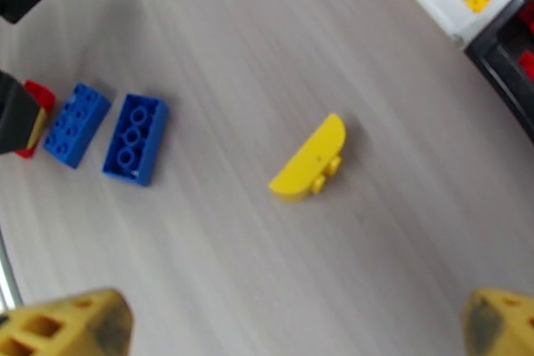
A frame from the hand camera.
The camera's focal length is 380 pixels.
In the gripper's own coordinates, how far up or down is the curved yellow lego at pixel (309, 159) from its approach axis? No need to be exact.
Shift 4 centimetres down.

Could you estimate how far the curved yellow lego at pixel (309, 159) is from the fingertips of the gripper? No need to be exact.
15 centimetres away.

